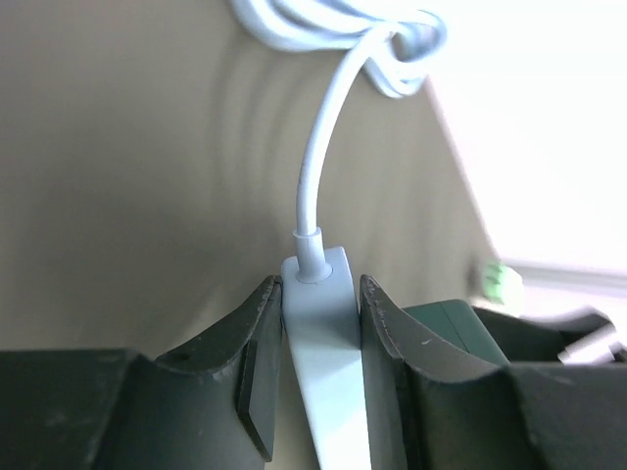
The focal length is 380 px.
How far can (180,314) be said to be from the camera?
14.0 centimetres

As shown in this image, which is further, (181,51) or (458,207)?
(458,207)

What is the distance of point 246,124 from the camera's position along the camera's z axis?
16.5cm

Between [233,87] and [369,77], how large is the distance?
0.446ft

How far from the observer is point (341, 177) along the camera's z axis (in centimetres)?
23.7

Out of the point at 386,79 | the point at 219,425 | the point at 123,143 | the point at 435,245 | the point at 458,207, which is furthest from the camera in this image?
the point at 458,207

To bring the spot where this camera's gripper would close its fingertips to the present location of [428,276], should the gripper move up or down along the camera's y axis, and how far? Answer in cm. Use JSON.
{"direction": "down", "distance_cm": 2.4}

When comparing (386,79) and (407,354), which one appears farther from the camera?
(386,79)

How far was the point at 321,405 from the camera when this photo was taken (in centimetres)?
14.7

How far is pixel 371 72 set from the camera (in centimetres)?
25.5

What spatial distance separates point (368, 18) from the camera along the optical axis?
191mm

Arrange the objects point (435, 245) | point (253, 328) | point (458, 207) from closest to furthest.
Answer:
point (253, 328) → point (435, 245) → point (458, 207)

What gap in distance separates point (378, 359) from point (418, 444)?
0.101 feet

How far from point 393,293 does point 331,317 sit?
0.20 meters

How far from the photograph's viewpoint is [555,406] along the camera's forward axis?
0.03m

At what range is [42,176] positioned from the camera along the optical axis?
0.330 ft

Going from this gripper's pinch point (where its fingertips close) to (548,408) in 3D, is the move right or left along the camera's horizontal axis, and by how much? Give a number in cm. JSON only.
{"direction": "right", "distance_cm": 1.8}

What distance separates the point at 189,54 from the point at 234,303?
0.325 feet

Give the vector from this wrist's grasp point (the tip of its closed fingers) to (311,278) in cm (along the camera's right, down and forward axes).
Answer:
(-0.4, -0.4, -1.2)

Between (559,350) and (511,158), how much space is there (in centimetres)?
22.2

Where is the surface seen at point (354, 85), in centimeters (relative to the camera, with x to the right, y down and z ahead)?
(2.3, -9.7, 24.6)

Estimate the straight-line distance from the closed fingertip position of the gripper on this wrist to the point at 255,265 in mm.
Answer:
39

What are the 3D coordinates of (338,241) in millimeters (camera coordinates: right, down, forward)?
(12, 4, 238)

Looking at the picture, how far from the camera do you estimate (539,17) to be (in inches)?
10.52

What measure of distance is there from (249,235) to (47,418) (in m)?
0.14

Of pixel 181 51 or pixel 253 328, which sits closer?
pixel 253 328

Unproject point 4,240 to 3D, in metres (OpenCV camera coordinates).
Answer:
(-0.078, 0.001, 0.094)
